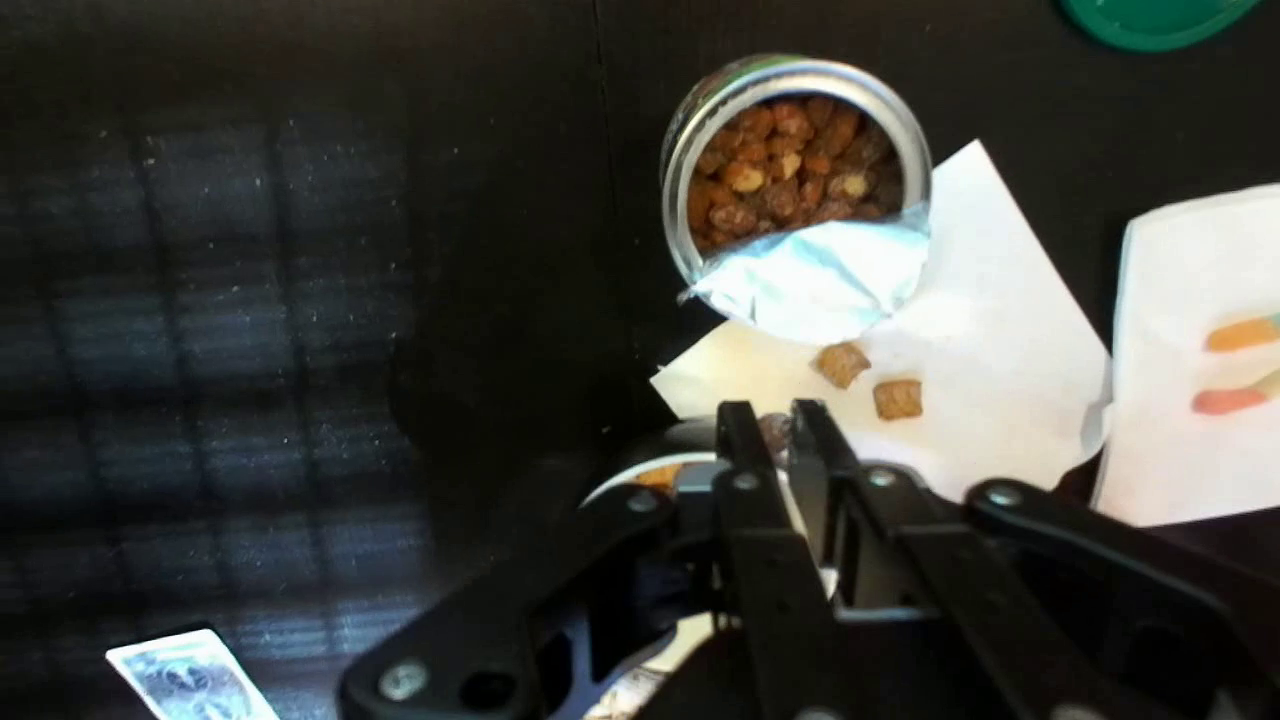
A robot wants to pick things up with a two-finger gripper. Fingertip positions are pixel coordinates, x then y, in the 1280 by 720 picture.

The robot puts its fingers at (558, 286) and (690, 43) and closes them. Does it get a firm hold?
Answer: No

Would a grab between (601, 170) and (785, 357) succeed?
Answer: Yes

